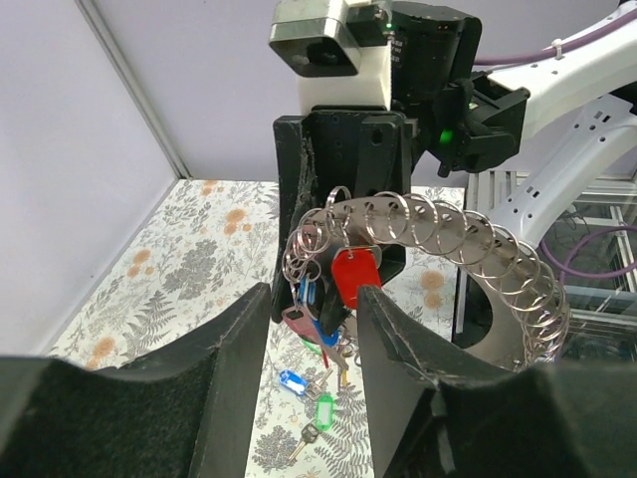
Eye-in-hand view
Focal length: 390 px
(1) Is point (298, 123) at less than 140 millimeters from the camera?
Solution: Nope.
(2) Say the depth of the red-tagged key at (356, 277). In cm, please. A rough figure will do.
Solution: Approximately 19 centimeters.
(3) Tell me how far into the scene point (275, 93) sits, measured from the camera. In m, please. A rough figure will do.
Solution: Approximately 0.80 meters.
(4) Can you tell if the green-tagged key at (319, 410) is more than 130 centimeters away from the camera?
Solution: Nope.
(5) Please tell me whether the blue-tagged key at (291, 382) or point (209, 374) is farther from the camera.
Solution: The blue-tagged key at (291, 382).
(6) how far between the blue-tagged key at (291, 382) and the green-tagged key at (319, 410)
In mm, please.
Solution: Approximately 60 millimeters.
